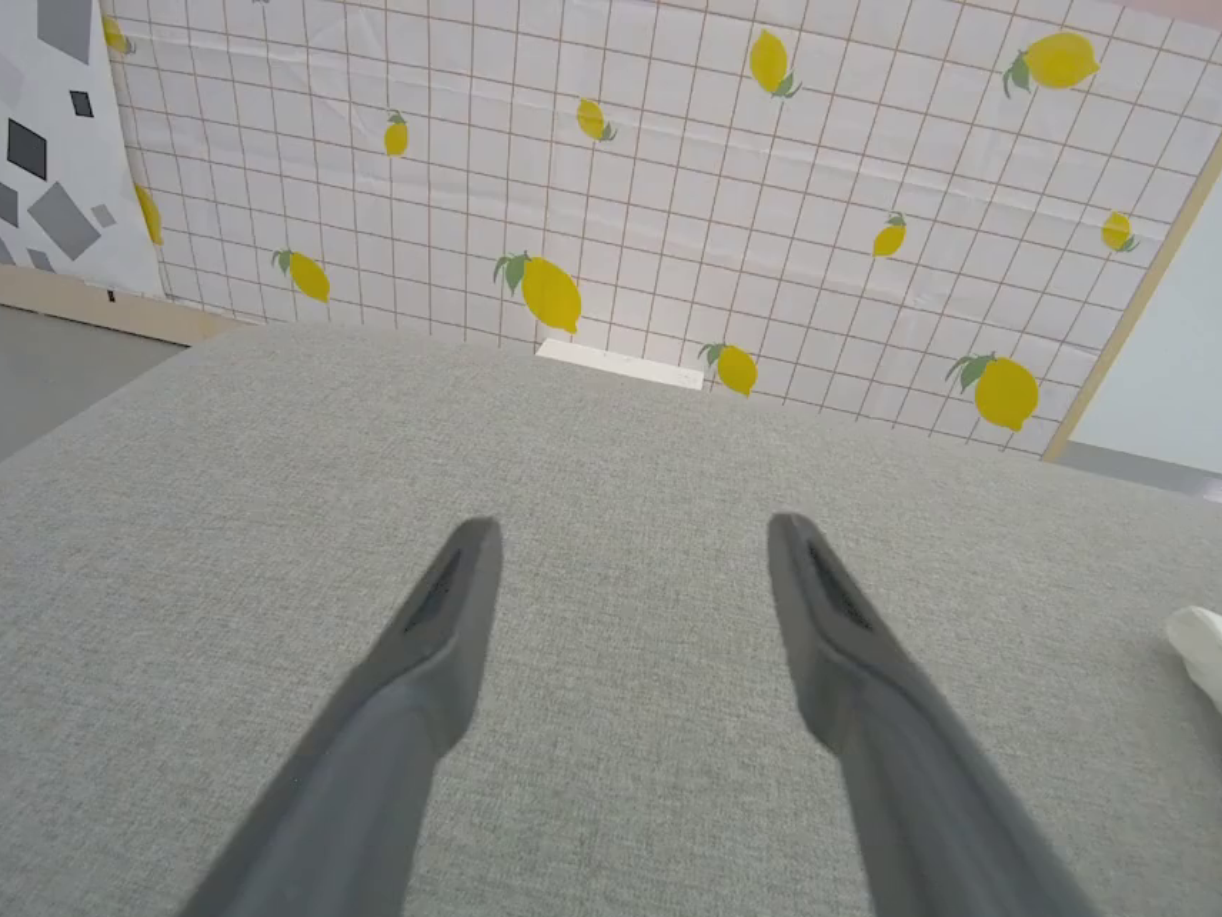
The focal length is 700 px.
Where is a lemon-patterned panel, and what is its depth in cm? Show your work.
Location: (695, 169)
Opposite edges: (164, 227), (1171, 227)
Size in pixels = 1171 - 164 = 1007 px
Actual size ≈ 126.8 cm
Distance = focal length * actual size / size in pixels = 700 * 126.8 / 1007 = 88.1 cm
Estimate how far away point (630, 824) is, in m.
0.19
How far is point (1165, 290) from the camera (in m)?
0.95
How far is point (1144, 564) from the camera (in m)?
0.33
